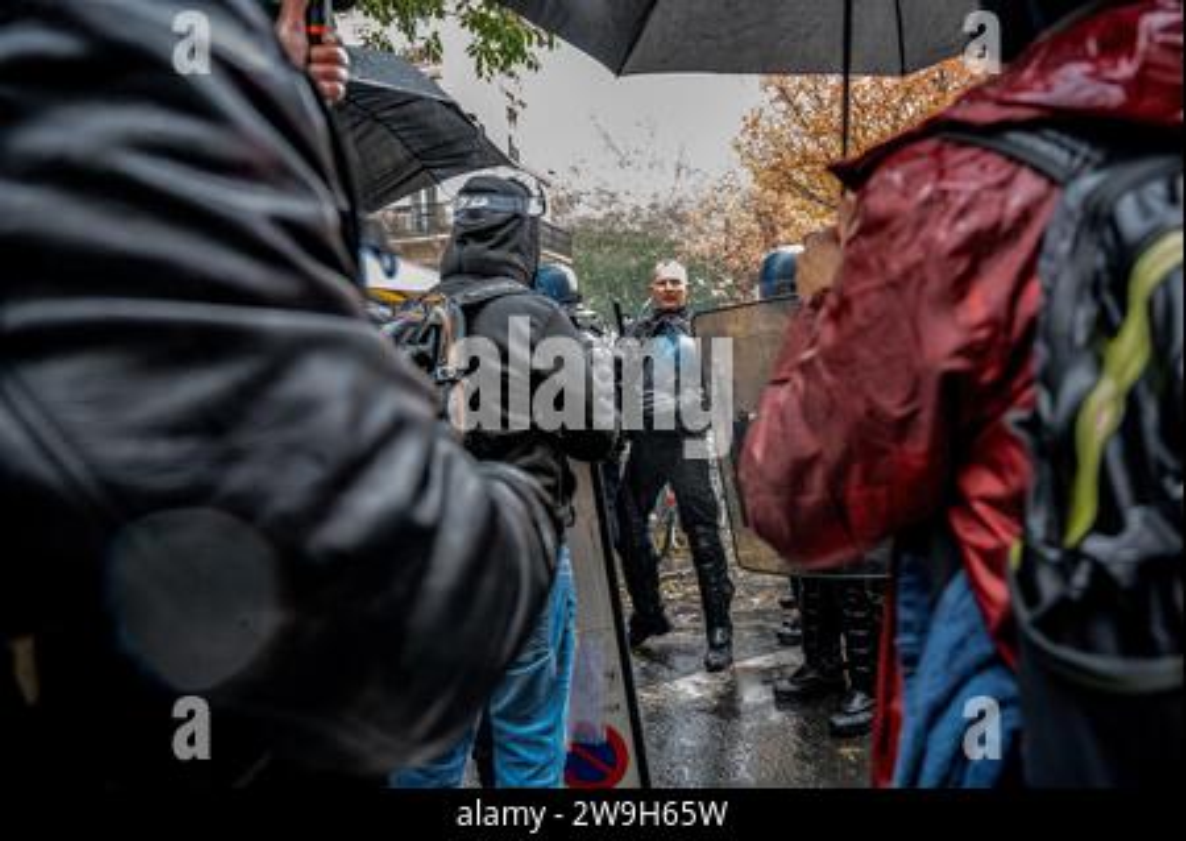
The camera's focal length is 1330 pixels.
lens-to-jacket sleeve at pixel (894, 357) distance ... 1261 mm.
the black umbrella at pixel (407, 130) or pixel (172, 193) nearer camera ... Pixel (172, 193).
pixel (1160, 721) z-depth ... 1168 mm.
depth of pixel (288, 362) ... 1091 mm.
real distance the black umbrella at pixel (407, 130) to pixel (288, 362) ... 1817 mm.
